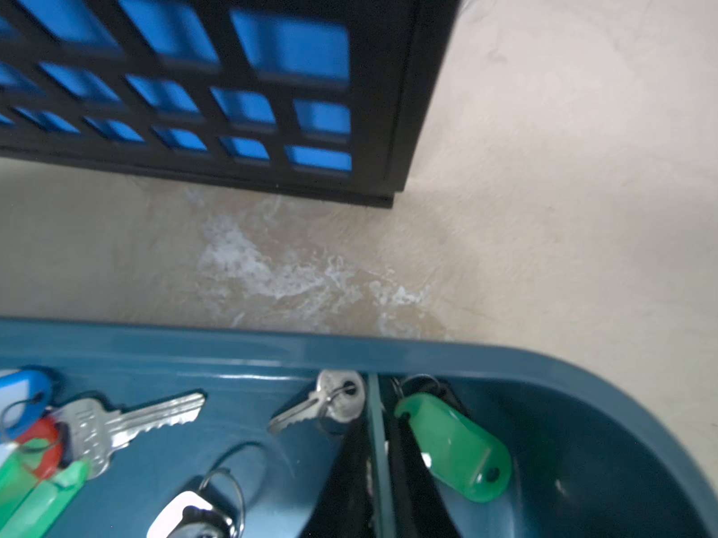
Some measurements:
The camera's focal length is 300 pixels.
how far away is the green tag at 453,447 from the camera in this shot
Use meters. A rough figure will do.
0.11
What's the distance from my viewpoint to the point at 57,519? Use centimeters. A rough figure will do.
11
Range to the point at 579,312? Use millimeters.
124
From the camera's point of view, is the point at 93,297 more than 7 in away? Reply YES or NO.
NO
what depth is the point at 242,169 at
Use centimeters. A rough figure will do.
12
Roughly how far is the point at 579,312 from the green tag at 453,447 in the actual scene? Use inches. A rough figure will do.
3
